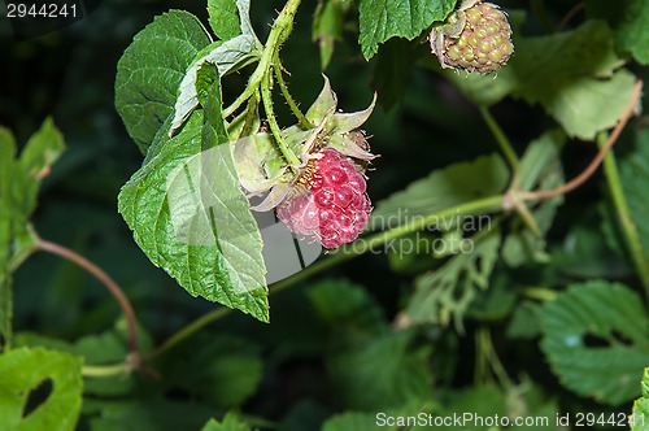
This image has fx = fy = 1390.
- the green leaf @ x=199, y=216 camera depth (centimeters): 24.2
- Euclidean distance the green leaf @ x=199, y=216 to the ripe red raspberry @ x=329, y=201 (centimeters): 2.3
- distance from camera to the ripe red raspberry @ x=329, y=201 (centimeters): 24.7
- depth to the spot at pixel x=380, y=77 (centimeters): 30.0
